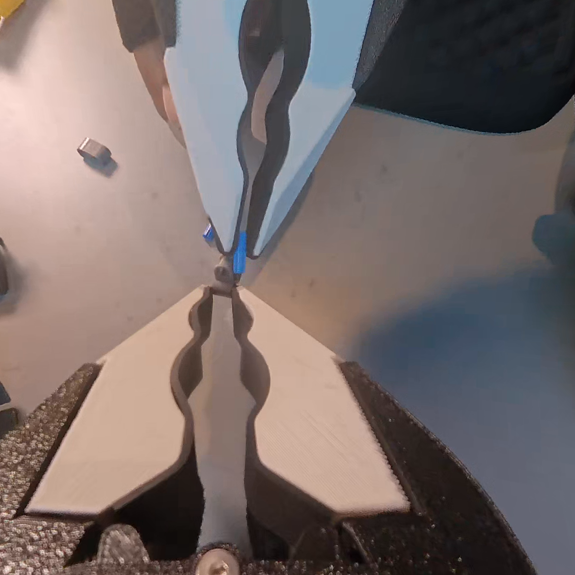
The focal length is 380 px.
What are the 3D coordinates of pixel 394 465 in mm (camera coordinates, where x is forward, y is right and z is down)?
(72, 19, 34)

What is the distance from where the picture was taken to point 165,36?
11.4cm

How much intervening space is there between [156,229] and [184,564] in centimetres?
16.2

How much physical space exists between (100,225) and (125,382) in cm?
12.6

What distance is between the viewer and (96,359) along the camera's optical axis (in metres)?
0.160

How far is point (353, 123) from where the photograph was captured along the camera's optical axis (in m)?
0.226

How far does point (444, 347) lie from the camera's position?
190 millimetres

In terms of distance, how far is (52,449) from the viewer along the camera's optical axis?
64 mm

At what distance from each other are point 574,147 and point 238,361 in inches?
8.41

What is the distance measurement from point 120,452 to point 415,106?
22.5 centimetres

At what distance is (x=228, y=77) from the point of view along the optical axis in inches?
4.84

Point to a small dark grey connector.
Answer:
[222, 271]

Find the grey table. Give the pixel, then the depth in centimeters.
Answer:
[390, 268], 20.0 centimeters

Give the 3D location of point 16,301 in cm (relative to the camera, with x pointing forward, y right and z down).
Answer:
(16.2, -12.8, 0.7)

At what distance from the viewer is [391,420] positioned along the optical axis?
8.3 centimetres

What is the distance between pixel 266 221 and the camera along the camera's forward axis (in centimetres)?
14.2
